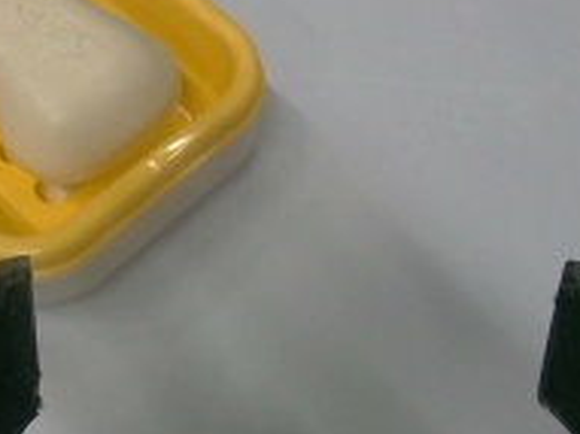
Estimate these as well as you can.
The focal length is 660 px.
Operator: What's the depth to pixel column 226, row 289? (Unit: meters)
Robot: 0.188 metres
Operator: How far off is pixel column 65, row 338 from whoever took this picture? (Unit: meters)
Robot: 0.175 metres
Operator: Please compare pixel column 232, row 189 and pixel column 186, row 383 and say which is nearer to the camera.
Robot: pixel column 186, row 383
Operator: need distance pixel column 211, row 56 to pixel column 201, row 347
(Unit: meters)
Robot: 0.081 metres
